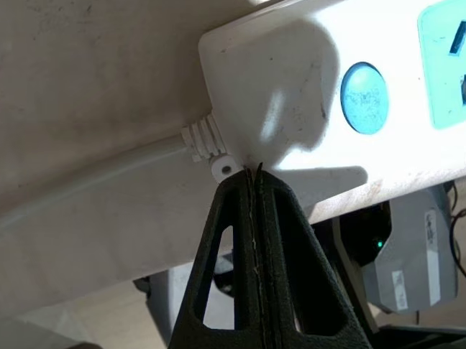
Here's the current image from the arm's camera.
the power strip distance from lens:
13 cm.
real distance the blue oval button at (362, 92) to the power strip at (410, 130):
2 cm.
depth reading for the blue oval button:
13 cm.
